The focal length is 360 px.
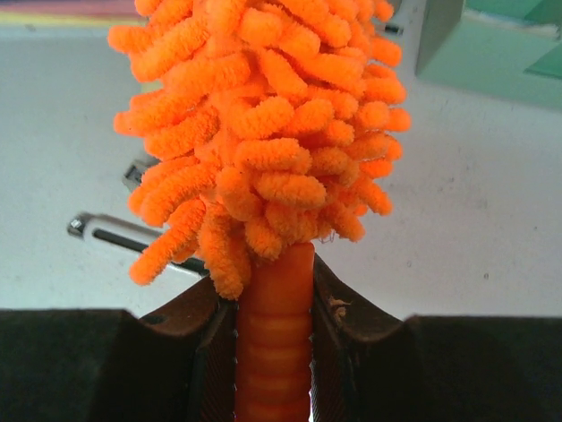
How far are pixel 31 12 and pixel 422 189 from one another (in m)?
0.348

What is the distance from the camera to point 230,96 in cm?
9.4

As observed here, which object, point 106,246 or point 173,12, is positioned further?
point 106,246

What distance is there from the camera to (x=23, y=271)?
0.330 m

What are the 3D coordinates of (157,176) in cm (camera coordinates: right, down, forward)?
(-3.6, -1.0, 10.4)

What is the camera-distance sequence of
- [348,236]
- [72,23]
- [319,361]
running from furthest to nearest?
[72,23] → [348,236] → [319,361]

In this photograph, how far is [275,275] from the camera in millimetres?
102

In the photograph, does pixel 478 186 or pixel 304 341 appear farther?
pixel 478 186

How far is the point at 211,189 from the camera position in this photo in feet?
0.324

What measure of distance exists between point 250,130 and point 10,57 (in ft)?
1.332

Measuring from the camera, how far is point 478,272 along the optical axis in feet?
1.137

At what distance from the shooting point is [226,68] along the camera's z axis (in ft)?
0.291

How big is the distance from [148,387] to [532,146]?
43.5 centimetres

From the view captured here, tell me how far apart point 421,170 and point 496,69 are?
11.2cm

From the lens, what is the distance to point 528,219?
1.168 feet

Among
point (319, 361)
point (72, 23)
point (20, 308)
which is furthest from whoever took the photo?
point (20, 308)

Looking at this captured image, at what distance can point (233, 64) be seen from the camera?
0.089 metres

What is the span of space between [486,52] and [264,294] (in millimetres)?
322

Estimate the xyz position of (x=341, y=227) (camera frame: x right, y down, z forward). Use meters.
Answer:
(0.018, 0.005, 0.108)

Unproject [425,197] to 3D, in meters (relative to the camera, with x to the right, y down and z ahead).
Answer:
(0.145, -0.013, 0.355)

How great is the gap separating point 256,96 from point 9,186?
357 mm

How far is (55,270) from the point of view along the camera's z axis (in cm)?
33.1
